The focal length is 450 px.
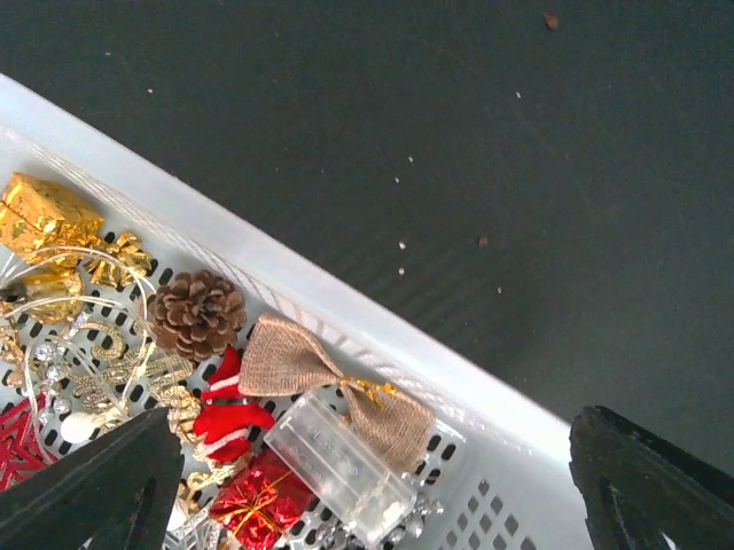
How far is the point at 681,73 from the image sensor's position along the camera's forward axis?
241mm

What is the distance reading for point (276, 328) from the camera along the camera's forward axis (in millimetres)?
228

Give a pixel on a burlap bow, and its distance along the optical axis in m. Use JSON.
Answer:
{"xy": [286, 360], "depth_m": 0.231}

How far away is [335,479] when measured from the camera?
0.22 meters

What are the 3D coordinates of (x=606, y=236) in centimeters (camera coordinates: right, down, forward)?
(13.3, -2.2, 24.3)

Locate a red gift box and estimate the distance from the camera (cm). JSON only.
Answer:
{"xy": [259, 505], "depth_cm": 20.3}

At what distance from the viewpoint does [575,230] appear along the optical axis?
243 mm

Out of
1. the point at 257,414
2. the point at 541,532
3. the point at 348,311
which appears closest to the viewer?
the point at 348,311

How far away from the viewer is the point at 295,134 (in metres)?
0.25

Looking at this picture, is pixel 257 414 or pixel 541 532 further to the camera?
pixel 257 414

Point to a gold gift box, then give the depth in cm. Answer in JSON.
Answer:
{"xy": [47, 215], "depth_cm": 21.0}

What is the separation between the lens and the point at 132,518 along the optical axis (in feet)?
0.27

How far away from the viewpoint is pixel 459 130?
0.801ft

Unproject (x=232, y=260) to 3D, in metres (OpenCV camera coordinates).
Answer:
(-0.043, -0.005, 0.148)

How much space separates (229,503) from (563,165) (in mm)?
240

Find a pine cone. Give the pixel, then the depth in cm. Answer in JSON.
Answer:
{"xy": [196, 312], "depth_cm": 20.7}

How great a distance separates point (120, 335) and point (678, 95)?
328mm

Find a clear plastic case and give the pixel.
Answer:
[338, 464]

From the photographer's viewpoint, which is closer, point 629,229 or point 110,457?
point 110,457

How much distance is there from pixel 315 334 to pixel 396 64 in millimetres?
152

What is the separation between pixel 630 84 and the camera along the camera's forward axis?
0.24 m

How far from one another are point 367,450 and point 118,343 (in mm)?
144
